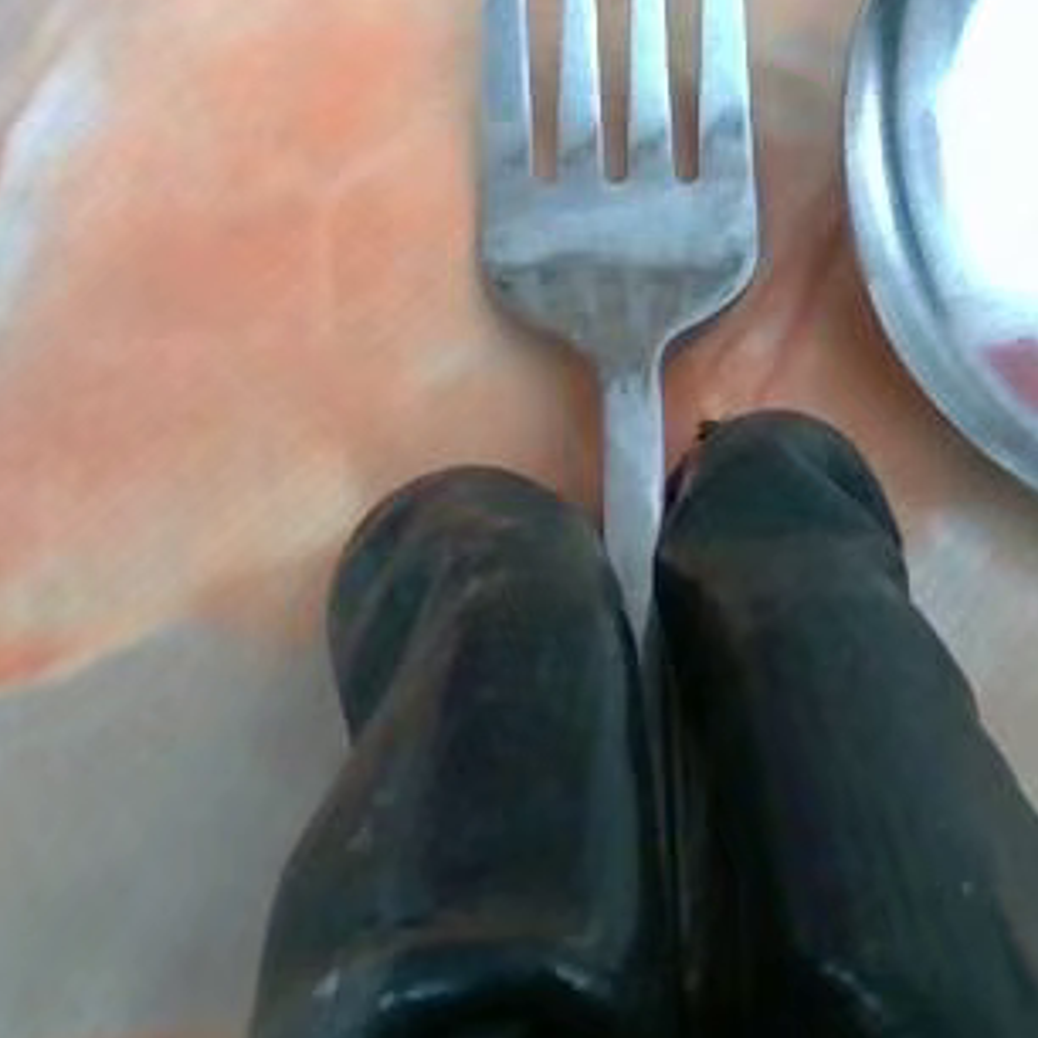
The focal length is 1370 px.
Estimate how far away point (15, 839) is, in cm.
9.6
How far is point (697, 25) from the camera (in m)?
0.119
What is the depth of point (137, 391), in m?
0.112
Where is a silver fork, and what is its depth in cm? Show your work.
Pixel: (605, 262)
Edge pixels: (486, 269), (751, 269)
Size in pixels = 751 − 486 = 265 px
Physical size ≈ 2.2 cm
Depth = focal length × physical size ÷ size in pixels = 1370 × 2.2 ÷ 265 = 11.4 cm
